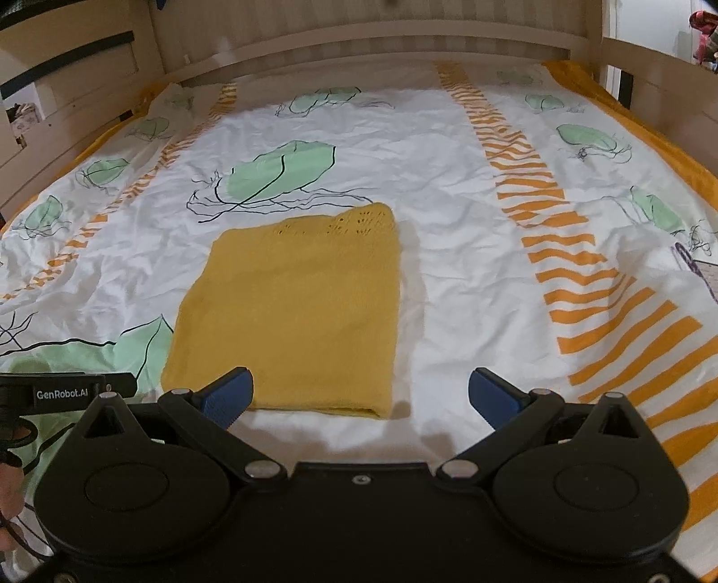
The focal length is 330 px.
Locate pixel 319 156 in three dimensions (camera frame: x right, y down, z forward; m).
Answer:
(-0.081, -0.252, 0.573)

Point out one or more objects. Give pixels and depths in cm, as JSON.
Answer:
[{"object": "white sheet", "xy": [448, 179], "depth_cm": 46.8}]

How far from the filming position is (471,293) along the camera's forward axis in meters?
0.300

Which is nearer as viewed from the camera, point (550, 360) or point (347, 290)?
point (550, 360)

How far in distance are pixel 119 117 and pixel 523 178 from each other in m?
1.506

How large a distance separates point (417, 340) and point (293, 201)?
317 mm

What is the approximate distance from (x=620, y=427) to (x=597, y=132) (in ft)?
2.484

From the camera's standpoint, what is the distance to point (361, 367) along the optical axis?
0.233 meters

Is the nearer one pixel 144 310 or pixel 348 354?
pixel 348 354

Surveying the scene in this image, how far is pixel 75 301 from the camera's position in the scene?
1.226 feet

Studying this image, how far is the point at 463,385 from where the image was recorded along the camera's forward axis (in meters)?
0.232

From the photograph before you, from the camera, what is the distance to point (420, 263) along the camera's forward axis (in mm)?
337

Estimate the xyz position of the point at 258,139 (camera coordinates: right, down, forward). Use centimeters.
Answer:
(-26.4, -39.0, 75.0)

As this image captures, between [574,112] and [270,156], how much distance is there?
0.750 metres

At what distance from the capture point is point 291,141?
702 millimetres

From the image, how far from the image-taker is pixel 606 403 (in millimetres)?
71

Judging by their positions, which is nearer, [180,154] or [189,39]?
[180,154]

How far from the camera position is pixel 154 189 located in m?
0.653
